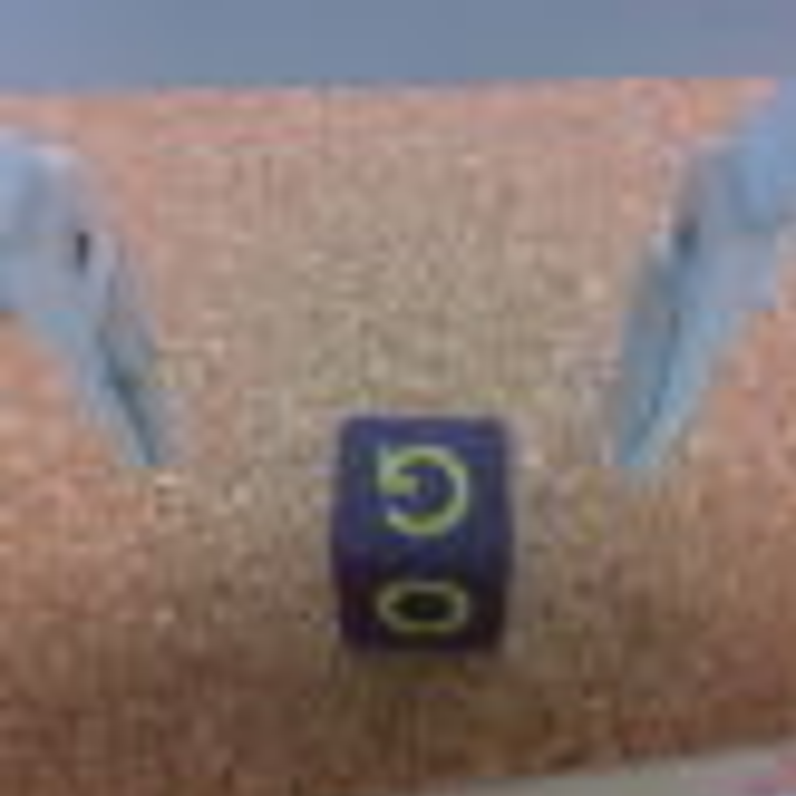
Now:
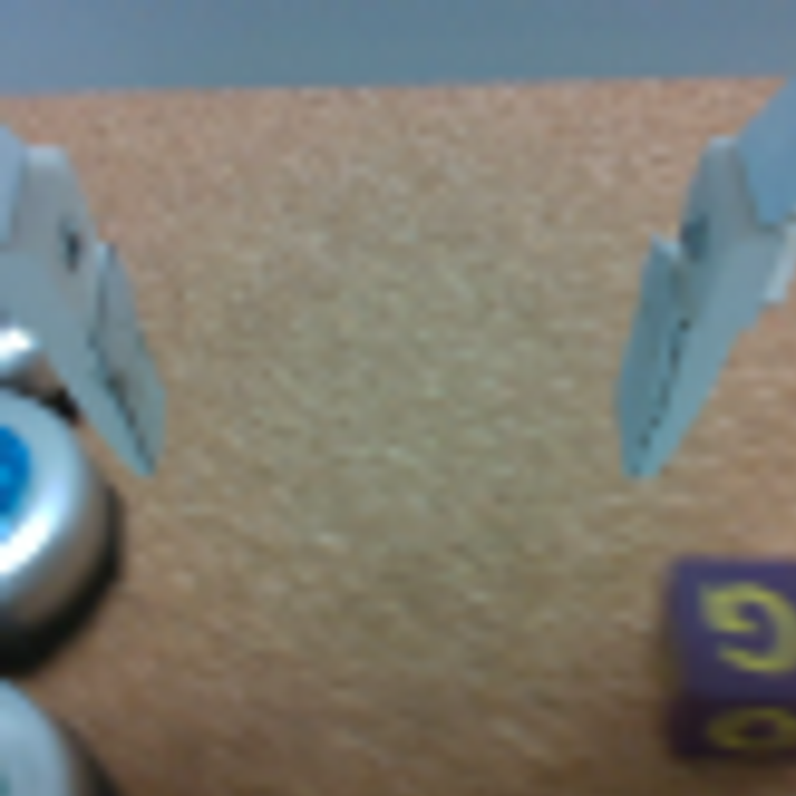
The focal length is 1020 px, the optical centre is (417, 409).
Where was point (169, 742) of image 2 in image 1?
out of view
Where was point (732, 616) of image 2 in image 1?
[402, 477]
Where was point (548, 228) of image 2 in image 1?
[318, 106]
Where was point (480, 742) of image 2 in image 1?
[134, 633]
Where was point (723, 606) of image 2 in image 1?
[394, 468]
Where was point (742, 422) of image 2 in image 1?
[492, 304]
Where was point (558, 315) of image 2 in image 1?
[312, 193]
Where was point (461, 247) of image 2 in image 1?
[219, 123]
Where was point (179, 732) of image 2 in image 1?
out of view
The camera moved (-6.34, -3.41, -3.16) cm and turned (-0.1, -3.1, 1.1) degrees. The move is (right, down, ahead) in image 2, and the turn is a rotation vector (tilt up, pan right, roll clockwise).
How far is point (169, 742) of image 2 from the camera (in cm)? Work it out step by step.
In image 1: out of view, so can't triangulate
Depth by eye ≈ 25.9 cm
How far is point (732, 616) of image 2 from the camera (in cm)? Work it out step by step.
In image 1: (402, 477)
Lens distortion: small
Corrected for the turn = (402, 477) rotated by (0.1, 3.1, -1.1) degrees = (458, 475)
Parallax in x = 458 - 732 = -274 px
Pixels from centre = 458 - 417 = 41 px
Depth = (focal length · move right - pixels from centre · move ahead) / parallax = (1020 · (-6.34) - 41 · (-3.16)) / (-274) = (-6466.8 - (-129.56)) / (-274) = -6337.24 / (-274) = 23.1 cm
